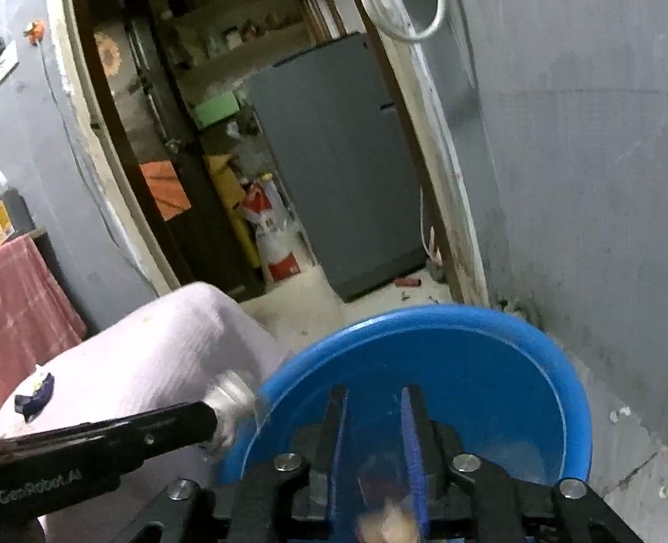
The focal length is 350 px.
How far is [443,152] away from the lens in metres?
0.730

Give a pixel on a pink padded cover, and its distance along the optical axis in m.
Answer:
(168, 347), 0.266 m

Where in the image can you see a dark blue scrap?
(39, 398)

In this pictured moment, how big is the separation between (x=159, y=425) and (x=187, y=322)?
0.649ft

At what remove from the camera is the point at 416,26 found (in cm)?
60.6

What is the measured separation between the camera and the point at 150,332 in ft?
0.953

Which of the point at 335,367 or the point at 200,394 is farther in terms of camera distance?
the point at 335,367

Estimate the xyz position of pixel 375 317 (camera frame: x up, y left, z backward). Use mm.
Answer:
(-44, -39, -327)

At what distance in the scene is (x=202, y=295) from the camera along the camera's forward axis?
14.13 inches

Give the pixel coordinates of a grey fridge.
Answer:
(339, 182)

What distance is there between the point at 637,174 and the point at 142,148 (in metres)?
1.716

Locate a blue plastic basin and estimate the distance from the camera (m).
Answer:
(431, 316), 0.300 m

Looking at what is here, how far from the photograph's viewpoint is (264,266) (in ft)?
5.634

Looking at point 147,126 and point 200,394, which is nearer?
point 200,394

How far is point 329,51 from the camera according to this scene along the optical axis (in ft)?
3.114

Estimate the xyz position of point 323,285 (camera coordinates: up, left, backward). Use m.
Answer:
(-0.059, 0.045, -1.497)

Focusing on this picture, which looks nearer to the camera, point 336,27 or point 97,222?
point 97,222

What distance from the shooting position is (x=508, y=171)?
2.228 ft

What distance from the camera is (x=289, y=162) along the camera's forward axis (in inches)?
41.12

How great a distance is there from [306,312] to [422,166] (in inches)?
29.65

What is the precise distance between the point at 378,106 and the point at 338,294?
0.659 metres
